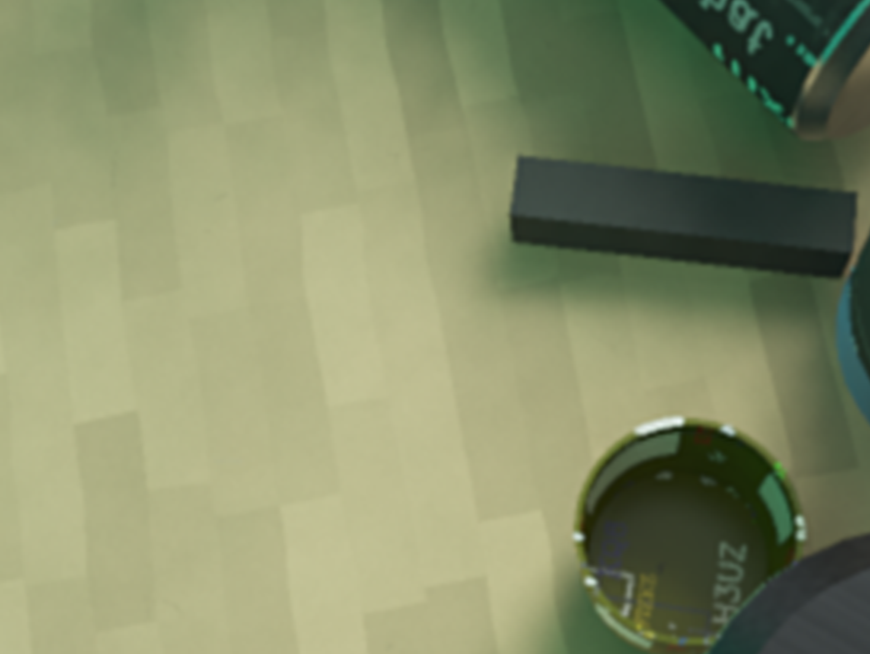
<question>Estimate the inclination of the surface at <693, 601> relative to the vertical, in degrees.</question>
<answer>90</answer>
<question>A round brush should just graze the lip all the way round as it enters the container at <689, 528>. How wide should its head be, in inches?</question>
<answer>1.4</answer>
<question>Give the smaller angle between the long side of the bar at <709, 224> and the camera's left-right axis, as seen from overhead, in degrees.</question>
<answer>9</answer>
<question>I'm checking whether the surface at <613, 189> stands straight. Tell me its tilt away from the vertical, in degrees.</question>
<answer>90</answer>
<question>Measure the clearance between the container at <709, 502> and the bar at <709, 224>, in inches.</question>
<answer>1.6</answer>
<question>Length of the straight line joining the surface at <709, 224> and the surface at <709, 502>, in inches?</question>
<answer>2.1</answer>
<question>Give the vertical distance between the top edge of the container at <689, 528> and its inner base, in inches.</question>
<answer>1.1</answer>
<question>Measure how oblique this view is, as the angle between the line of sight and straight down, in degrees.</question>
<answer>20</answer>
